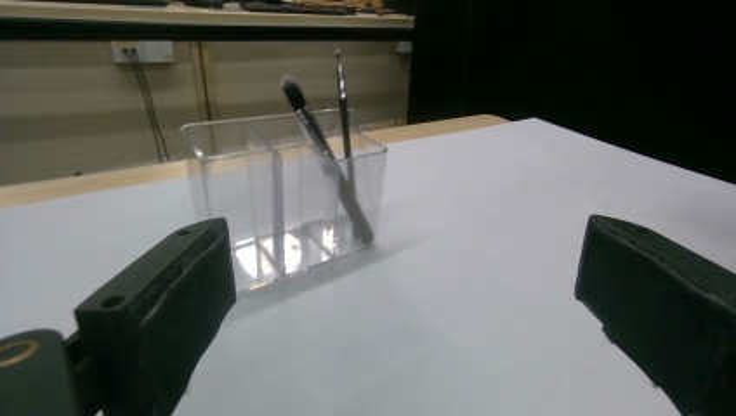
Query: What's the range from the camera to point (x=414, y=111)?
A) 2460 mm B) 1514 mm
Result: B
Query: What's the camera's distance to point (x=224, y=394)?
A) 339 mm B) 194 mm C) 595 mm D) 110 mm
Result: B
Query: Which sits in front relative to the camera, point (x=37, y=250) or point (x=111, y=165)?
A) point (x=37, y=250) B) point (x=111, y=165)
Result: A
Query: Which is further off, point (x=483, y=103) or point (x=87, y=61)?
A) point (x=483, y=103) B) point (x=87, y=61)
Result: A
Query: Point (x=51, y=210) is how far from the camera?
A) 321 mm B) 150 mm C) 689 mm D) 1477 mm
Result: A
